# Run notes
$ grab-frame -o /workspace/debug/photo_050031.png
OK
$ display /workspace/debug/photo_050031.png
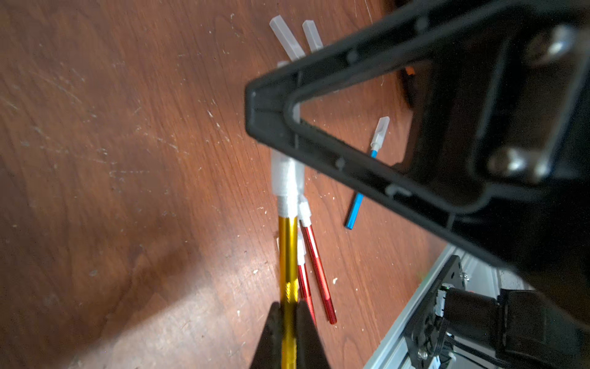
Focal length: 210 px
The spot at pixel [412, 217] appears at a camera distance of 2.3 inches.
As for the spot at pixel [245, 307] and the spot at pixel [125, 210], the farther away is the spot at pixel [245, 307].
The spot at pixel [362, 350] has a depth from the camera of 8.9 inches.
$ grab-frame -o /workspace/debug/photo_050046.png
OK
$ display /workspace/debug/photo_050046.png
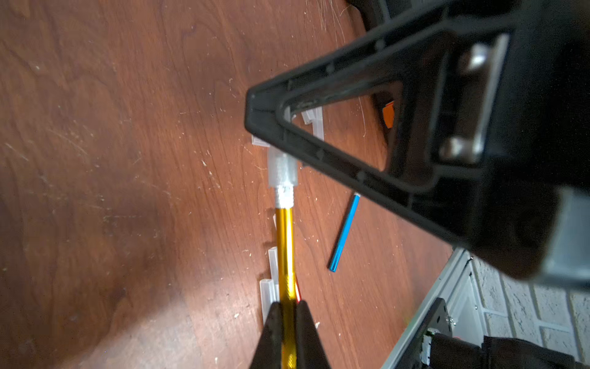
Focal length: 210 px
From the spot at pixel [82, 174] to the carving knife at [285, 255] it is 4.9 inches.
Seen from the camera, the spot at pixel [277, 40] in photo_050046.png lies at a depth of 8.7 inches.
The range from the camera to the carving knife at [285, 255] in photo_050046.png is 3.3 inches.
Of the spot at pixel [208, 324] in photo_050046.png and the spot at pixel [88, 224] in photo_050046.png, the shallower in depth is the spot at pixel [88, 224] in photo_050046.png.
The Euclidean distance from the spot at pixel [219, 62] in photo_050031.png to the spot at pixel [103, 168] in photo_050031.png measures 3.8 inches.
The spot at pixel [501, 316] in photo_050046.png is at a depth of 19.6 inches.
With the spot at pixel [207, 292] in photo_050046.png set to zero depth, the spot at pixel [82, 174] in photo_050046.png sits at -1.2 inches.
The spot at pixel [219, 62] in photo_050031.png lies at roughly 5.9 inches from the camera.
